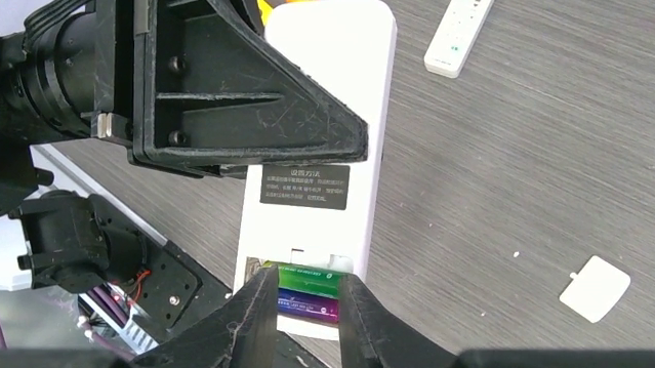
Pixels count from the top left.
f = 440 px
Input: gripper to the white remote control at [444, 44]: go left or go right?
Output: Right
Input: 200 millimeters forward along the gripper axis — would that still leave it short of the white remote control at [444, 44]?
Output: Yes
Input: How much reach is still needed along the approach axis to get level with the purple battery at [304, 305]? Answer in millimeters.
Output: About 6 millimeters
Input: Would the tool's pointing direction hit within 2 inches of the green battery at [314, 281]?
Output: Yes
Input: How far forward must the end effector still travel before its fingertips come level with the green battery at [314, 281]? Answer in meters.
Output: About 0.012 meters
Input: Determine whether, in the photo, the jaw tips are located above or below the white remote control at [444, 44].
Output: Below
